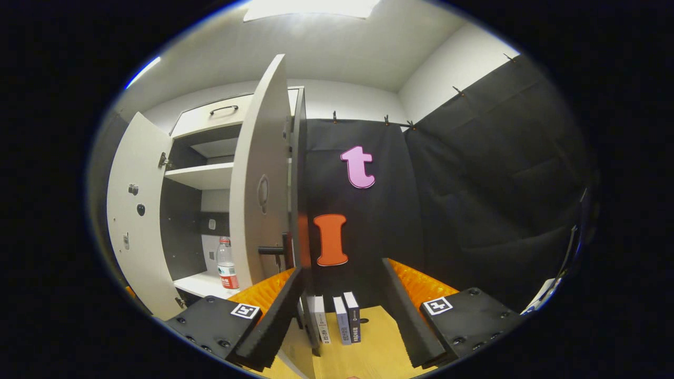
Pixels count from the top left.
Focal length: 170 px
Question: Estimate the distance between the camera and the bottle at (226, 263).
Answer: 399 mm

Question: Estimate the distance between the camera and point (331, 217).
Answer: 844 mm

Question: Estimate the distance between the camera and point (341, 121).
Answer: 1048 mm

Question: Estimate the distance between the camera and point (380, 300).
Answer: 780 mm

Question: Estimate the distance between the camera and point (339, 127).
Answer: 1021 mm

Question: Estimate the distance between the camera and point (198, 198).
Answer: 594 mm

